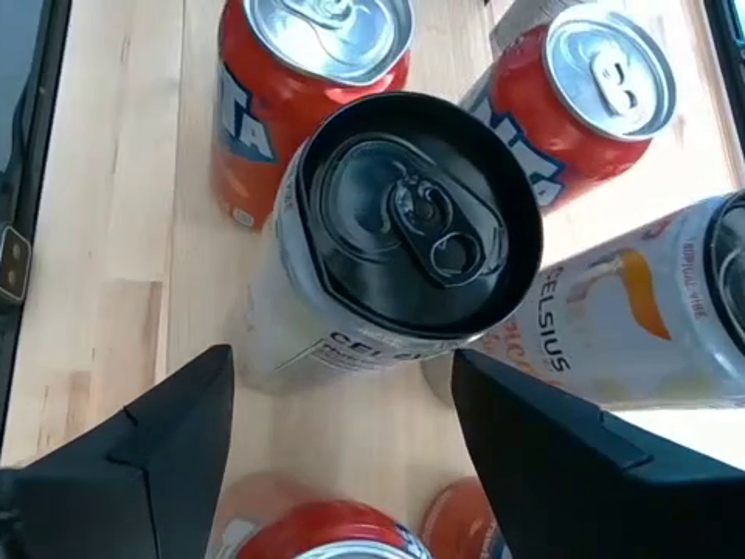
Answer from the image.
Q1. Right or left: which direction should I push the red can near [573, 95] to close its gap with the photo's centre line?
A1. left

Q2. Scanning the photo from top to bottom, which of the dark-topped can near [401, 256] or the orange can near [460, 533] would you reach first?
A2. the dark-topped can

Q3. Trading the positions of the dark-topped can near [401, 256] and the red can near [573, 95], which of them, the red can near [573, 95] or the dark-topped can near [401, 256], moves to the left?
A3. the red can

Q4. Does a band rising from the image's bottom edge touch the red can near [573, 95] before it touches the dark-topped can near [401, 256]?
A4. no

